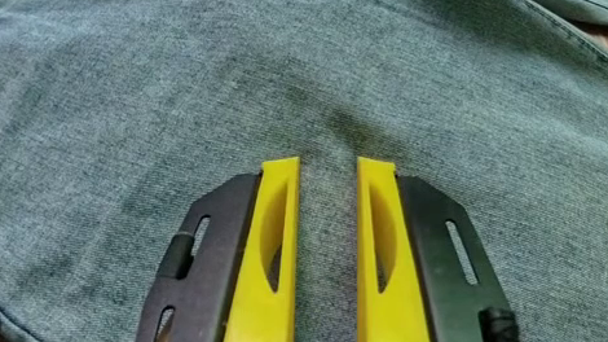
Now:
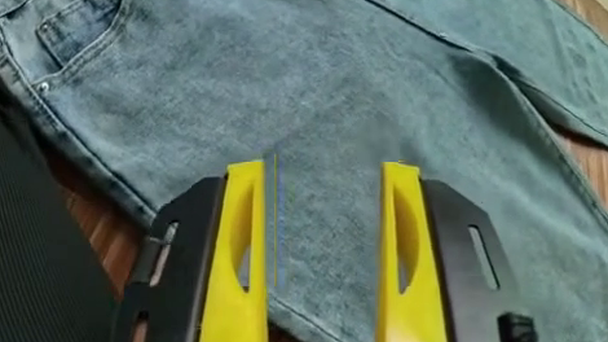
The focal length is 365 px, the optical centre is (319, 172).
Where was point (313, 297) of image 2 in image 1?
out of view
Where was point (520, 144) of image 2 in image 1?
[537, 58]
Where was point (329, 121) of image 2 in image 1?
[213, 121]
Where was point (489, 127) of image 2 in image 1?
[482, 49]
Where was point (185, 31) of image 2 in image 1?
[23, 80]
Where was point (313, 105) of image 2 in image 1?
[190, 111]
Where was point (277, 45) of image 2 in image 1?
[134, 51]
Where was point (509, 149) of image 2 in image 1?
[522, 70]
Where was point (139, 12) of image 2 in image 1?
out of view
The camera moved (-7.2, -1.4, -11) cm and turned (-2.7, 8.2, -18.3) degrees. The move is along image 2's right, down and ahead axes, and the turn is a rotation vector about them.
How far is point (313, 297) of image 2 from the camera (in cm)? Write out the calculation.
In image 1: out of view, so can't triangulate
Depth: about 23.2 cm
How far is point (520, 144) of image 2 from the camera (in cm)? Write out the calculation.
In image 1: (537, 58)
Lens distortion: too large to triangulate
Depth: about 34.7 cm
